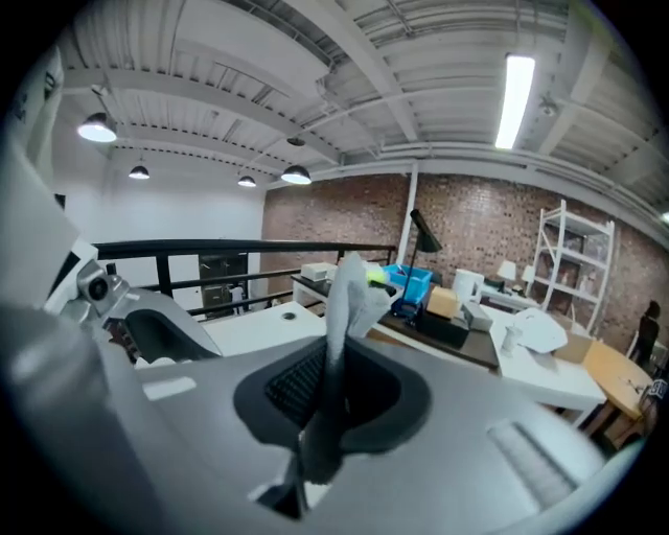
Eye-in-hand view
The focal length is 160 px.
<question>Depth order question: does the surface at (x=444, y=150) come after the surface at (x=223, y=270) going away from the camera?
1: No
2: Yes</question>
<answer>1</answer>
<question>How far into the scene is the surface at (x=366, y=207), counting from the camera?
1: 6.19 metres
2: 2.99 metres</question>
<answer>2</answer>
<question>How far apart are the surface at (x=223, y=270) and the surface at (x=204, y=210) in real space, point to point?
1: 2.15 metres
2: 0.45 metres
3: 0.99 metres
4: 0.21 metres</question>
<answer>1</answer>
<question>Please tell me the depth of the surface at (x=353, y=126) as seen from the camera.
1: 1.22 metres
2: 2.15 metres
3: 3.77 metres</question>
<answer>2</answer>
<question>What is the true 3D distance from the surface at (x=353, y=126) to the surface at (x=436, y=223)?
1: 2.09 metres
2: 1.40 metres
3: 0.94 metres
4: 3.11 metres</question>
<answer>1</answer>
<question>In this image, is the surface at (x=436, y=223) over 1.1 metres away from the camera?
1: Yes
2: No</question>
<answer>1</answer>
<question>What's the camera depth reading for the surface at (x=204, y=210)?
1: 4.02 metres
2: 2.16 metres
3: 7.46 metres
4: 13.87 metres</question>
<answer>1</answer>
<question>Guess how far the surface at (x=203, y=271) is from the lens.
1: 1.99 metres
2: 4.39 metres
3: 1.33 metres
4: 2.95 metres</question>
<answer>2</answer>
